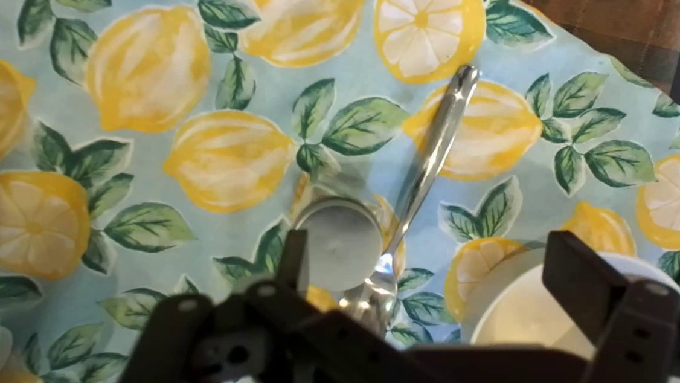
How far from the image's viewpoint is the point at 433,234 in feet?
1.017

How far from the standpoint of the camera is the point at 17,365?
1.007 ft

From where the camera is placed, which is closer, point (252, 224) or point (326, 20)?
point (326, 20)

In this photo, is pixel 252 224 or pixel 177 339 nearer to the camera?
pixel 177 339

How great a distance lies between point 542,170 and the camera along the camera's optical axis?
30.5cm

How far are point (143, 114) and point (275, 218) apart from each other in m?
0.107

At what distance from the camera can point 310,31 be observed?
281 mm

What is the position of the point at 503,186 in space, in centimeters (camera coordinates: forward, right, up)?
(30.6, 11.3, 0.4)

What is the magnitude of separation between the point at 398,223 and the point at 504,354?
20.8 centimetres

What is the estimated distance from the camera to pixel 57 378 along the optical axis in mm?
312

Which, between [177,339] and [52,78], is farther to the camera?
[52,78]

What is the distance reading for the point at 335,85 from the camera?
288 millimetres

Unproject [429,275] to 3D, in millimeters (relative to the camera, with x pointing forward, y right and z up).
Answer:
(315, 64, -60)

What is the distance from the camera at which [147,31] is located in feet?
0.909

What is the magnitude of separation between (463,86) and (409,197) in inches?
3.20

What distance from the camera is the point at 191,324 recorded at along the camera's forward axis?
0.101 metres

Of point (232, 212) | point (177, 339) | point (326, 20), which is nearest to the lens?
point (177, 339)

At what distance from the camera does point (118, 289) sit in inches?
12.04

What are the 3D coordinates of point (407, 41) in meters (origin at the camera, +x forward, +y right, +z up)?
(0.285, 0.043, 0.097)

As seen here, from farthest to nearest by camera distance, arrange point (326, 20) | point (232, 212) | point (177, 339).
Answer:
point (232, 212)
point (326, 20)
point (177, 339)

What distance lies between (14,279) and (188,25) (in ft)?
0.675

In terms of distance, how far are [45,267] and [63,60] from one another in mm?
137

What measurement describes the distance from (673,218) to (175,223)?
13.83 inches
